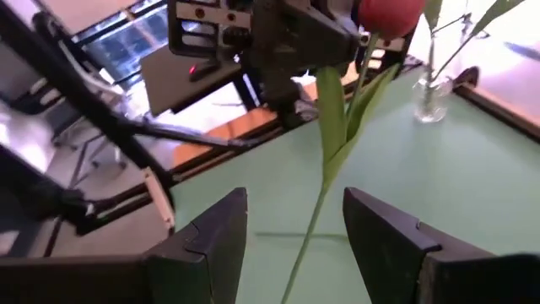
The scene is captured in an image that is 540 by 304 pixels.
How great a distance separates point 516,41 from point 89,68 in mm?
3269

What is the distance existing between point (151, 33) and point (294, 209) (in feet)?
10.028

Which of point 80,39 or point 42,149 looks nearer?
point 80,39

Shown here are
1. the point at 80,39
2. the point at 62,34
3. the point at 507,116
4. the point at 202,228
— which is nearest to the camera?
the point at 202,228

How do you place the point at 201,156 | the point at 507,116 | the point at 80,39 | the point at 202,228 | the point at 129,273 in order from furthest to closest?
the point at 80,39, the point at 201,156, the point at 507,116, the point at 202,228, the point at 129,273

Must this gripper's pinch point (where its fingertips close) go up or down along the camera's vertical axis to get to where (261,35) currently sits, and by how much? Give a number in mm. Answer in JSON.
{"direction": "up", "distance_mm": 94}

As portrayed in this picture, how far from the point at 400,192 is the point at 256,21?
0.453 m

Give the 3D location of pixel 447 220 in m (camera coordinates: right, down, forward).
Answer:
(0.289, 0.115, 0.456)

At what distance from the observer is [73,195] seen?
682 mm

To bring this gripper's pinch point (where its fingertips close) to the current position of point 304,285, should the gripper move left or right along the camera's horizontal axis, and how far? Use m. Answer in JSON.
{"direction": "right", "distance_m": 0.038}

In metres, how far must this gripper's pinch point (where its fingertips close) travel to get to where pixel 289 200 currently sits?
0.484

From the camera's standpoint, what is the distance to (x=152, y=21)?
2854mm

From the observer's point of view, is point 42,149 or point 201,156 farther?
point 42,149

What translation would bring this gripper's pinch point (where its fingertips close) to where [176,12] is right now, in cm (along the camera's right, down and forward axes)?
(-7.3, -10.7, 6.2)

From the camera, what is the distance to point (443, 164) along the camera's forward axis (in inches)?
20.78

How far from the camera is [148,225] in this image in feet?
2.222

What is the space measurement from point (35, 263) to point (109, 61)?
11.677 ft

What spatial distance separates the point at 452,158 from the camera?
1.739ft

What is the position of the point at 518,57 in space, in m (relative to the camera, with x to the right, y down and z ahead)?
(1.566, -0.608, 1.752)

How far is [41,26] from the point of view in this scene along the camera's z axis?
1.945 meters

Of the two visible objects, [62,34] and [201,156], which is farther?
[62,34]

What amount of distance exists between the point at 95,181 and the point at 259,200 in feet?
8.040

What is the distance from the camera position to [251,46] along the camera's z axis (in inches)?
7.65

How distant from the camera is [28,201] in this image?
0.622 m

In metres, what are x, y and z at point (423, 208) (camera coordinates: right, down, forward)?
(0.262, 0.099, 0.484)

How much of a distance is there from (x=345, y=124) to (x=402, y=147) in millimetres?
477

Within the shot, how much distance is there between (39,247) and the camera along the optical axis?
2104mm
